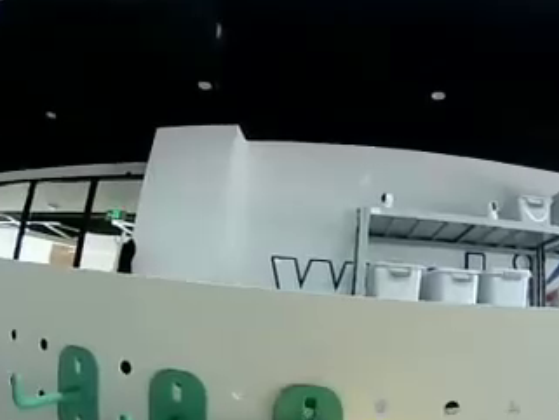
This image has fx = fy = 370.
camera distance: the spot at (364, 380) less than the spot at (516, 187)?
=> yes
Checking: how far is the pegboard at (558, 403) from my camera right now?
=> approximately 0.10 meters
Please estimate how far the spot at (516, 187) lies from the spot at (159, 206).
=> approximately 2.85 meters
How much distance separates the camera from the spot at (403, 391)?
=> approximately 0.11 meters
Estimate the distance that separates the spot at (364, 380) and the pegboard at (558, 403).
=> approximately 0.08 meters
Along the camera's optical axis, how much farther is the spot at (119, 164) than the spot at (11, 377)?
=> approximately 3.64 meters
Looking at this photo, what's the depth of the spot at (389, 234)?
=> approximately 2.47 meters
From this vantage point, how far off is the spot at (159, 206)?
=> approximately 2.75 meters
